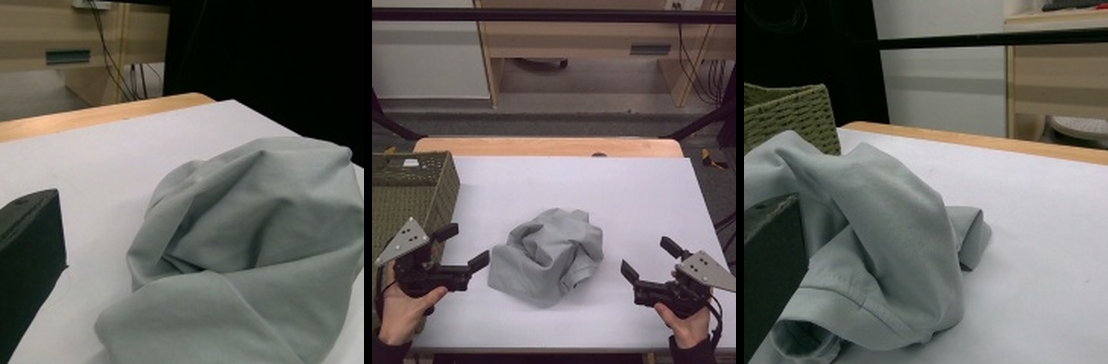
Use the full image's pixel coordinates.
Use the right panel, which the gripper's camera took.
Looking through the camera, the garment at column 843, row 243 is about 21.0 centimetres away.
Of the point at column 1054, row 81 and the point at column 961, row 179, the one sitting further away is the point at column 1054, row 81.
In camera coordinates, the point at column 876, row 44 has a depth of 144.9 centimetres.
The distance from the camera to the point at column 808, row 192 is 20.8 centimetres.
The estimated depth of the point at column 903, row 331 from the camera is 20.5 centimetres.
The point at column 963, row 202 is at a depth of 39.2 centimetres.
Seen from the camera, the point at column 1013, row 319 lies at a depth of 24.2 centimetres.
